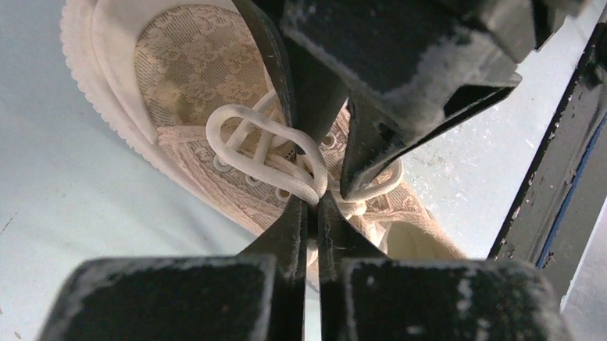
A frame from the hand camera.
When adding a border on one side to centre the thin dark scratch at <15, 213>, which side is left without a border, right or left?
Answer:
Right
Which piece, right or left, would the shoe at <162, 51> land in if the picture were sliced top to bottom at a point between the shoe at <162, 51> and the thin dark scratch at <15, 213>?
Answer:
Right
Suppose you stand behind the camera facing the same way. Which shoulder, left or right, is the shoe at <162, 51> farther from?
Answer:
Right
